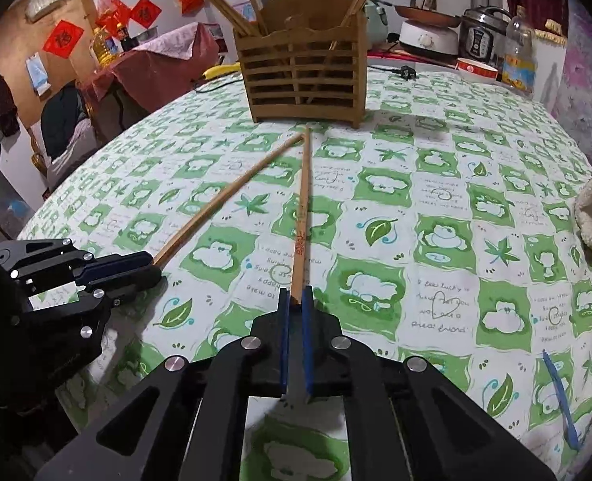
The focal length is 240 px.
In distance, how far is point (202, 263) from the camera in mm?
153

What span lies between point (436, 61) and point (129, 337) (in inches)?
38.91

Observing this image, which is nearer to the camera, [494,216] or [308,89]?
[494,216]

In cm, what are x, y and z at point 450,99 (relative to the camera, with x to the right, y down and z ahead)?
(26.0, -23.3, 29.7)

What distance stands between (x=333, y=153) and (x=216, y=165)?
0.12m

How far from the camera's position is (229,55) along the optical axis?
209.6 centimetres

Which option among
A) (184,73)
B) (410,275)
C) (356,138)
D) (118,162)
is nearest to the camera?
(410,275)

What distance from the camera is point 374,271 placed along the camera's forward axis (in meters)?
0.13

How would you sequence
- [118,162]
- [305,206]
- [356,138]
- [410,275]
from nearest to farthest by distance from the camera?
1. [410,275]
2. [305,206]
3. [356,138]
4. [118,162]

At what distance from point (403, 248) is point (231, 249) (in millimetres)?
110

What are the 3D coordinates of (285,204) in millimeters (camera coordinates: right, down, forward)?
(-8, -27, 179)

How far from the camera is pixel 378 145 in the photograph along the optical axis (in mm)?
216

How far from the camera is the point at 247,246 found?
0.16 meters

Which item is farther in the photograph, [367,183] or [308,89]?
[308,89]

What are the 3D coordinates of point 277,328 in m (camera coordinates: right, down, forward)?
(-0.007, 0.033, 0.086)

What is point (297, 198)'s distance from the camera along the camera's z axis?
18.2cm

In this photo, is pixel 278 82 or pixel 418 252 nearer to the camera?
pixel 418 252

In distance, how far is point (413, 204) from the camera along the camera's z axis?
0.531 ft

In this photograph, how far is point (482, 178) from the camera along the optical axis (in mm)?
168

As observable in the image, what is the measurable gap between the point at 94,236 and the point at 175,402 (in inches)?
9.08

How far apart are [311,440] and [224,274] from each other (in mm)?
107

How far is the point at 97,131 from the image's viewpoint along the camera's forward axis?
113.1cm

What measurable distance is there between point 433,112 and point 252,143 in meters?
0.25
